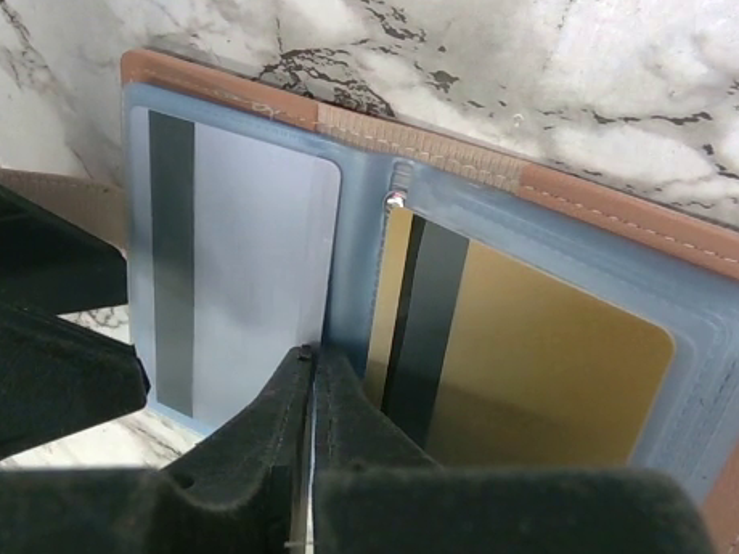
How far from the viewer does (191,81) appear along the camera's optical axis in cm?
14.3

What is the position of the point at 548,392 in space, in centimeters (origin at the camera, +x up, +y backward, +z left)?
(-1.9, -10.5, -2.9)

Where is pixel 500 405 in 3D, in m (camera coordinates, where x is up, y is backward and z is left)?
(-0.023, -0.112, -0.023)

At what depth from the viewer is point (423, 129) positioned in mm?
121

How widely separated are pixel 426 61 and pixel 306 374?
6.3 centimetres

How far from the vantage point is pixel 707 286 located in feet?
0.299

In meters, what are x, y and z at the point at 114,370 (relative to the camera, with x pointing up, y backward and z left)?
(-0.019, -0.126, 0.052)

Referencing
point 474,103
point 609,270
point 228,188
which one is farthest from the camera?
point 228,188

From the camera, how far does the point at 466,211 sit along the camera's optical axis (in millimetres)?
107

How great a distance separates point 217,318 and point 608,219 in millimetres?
93

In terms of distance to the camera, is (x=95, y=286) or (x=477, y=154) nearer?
(x=477, y=154)

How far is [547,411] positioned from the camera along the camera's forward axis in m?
0.106

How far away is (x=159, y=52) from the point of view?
152 mm

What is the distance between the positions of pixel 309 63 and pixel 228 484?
90 mm

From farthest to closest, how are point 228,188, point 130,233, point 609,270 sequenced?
point 130,233 → point 228,188 → point 609,270

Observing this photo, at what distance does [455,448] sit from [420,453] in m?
0.041

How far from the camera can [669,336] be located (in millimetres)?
90

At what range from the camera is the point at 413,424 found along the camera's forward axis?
4.99 inches

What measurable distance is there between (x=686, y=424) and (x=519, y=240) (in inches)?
1.44

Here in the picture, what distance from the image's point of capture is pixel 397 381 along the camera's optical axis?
0.126 meters

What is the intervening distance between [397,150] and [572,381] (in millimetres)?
54

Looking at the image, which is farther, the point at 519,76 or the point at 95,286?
the point at 95,286

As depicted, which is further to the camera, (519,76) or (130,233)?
(130,233)
